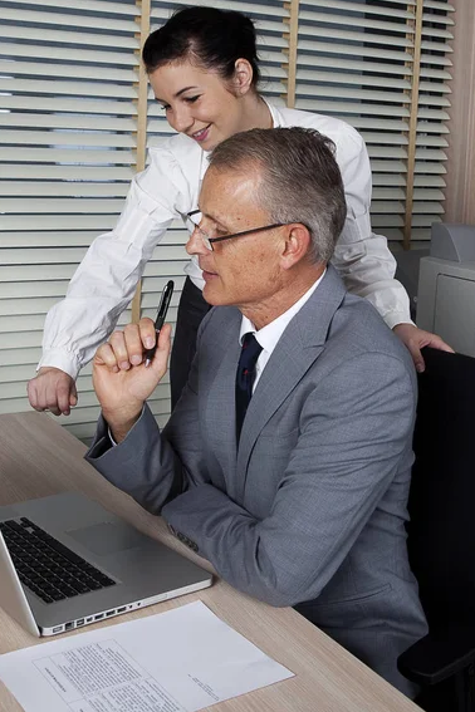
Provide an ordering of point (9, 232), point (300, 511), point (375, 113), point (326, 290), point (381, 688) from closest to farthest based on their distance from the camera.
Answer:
point (381, 688) < point (300, 511) < point (326, 290) < point (9, 232) < point (375, 113)

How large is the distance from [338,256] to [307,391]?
31.5 inches

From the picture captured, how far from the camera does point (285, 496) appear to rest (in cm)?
133

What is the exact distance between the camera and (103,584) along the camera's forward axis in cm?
132

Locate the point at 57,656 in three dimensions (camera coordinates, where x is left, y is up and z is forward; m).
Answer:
(0.22, -0.37, 1.14)

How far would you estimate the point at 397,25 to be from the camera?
136 inches

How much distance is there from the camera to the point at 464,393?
4.97 feet

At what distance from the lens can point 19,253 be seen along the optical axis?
9.44 ft

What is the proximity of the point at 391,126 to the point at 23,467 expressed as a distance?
223 cm

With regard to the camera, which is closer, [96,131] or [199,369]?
[199,369]

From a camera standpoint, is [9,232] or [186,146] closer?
[186,146]

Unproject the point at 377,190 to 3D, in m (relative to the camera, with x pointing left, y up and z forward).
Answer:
(-0.54, 0.64, 3.55)

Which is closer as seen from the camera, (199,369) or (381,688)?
(381,688)

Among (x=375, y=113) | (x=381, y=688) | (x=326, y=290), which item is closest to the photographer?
(x=381, y=688)

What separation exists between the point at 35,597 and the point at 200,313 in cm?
127

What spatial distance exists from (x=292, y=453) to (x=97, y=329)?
0.81m

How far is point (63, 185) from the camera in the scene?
9.52ft

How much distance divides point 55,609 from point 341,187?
2.59 ft

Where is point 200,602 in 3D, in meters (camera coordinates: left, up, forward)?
(0.05, -0.34, 1.30)

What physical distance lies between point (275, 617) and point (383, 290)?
0.97m

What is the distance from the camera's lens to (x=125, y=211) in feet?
7.28

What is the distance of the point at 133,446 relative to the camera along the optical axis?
1.55 meters

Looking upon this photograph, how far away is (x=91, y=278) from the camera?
214 cm
